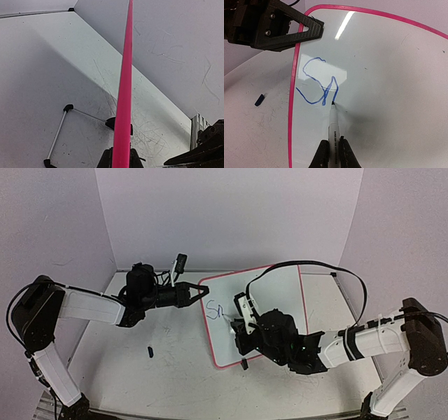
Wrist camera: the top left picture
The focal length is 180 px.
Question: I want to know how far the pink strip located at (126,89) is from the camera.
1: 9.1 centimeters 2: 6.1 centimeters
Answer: 1: 9.1 centimeters

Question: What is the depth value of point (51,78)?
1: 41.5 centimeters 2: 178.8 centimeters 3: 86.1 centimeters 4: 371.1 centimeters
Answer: 1: 41.5 centimeters

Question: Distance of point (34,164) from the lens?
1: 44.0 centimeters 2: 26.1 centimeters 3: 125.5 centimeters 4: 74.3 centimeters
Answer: 2: 26.1 centimeters

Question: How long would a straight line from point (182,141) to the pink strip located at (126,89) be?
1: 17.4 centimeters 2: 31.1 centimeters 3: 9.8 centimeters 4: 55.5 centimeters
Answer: 4: 55.5 centimeters

